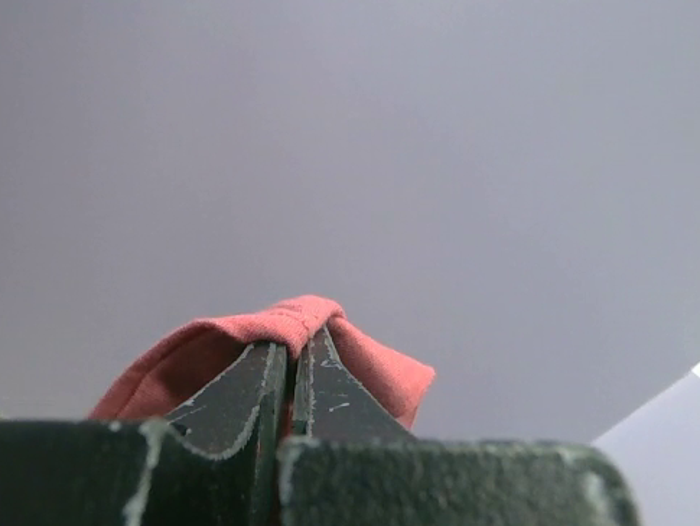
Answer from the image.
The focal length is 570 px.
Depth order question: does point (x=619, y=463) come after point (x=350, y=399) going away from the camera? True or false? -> true
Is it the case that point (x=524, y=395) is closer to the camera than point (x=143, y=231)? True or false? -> false
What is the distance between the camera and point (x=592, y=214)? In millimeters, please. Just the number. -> 885
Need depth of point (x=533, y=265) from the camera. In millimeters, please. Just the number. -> 900
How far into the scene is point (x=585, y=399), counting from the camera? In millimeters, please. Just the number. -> 1046
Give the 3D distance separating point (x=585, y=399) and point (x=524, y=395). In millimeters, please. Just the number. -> 127
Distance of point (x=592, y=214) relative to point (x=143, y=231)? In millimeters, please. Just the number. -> 665
